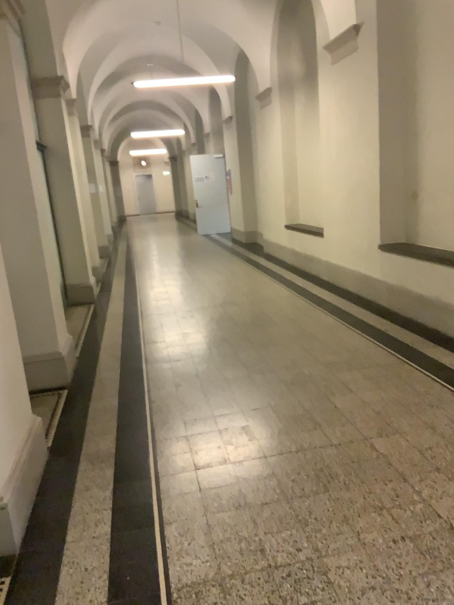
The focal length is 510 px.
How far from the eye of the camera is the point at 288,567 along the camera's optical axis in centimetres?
202

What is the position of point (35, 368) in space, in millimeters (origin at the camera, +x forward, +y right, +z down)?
(4082, -1533, 586)

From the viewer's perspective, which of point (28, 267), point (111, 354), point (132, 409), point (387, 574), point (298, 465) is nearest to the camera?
point (387, 574)

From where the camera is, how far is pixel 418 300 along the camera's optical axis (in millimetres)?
4977

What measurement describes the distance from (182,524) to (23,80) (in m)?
3.43

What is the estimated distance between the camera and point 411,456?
2715mm

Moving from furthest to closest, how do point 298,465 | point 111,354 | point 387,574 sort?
point 111,354 → point 298,465 → point 387,574

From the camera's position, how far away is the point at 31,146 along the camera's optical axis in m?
3.85

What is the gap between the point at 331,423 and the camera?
10.3ft

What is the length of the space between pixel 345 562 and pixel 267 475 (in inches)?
27.1

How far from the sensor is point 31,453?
2.70 m

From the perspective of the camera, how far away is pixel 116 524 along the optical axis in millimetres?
2344

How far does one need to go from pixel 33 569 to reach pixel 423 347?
3.37 metres

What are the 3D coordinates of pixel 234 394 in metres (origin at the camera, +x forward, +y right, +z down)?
(3.65, 0.06, 0.71)

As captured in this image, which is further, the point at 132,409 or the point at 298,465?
the point at 132,409

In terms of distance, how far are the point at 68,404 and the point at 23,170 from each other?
70.5 inches

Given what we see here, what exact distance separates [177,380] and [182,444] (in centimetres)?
100

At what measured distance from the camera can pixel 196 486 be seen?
259cm

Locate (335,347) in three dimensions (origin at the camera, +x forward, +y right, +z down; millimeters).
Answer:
(4488, 971, 456)

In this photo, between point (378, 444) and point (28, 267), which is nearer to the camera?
point (378, 444)

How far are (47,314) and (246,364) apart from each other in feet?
5.44

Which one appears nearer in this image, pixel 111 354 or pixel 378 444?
pixel 378 444

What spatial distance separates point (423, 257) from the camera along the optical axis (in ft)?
15.9
